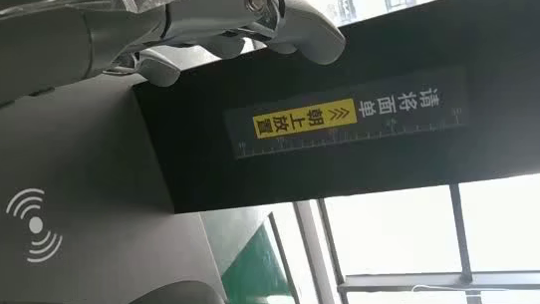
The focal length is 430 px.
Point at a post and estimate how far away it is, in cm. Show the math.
Location: (367, 136)
Edges: (392, 13), (438, 184)
Apparent size = sqrt((438 - 392)^2 + (184 - 13)^2) = 177 px
Actual size: about 14.5 cm
Depth = focal length * actual size / apparent size = 430 * 14.5 / 177 = 35.2 cm
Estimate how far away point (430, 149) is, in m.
0.350
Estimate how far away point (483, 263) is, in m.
1.654
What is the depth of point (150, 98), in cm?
44.6
